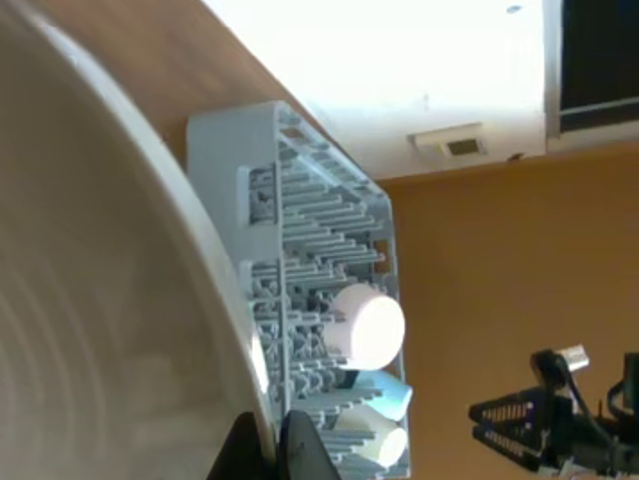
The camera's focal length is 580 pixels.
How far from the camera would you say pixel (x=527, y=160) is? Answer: 123.2 centimetres
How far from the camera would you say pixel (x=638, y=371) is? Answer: 62.1 centimetres
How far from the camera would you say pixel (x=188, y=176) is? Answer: 59.2 centimetres
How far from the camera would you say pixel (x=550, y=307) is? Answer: 116.2 centimetres
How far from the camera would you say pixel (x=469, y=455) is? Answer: 116.1 centimetres
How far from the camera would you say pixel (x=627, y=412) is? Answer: 62.1 centimetres
